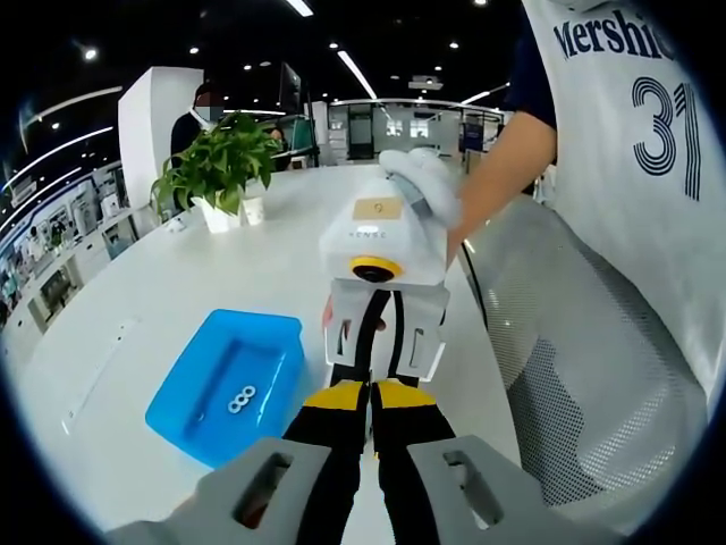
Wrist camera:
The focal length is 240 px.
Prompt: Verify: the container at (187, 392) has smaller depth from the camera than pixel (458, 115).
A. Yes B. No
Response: A.

